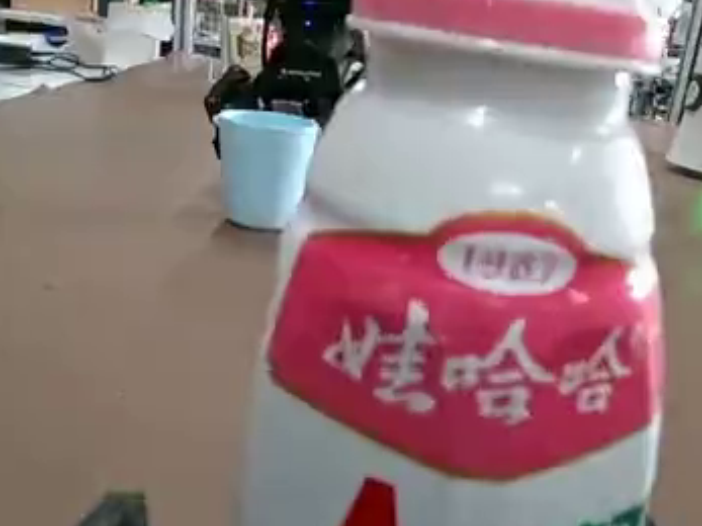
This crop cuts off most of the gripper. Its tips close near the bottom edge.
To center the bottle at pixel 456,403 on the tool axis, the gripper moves 1.3 cm to the right and 4.2 cm up.
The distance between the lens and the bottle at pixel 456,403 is 8.9 cm.
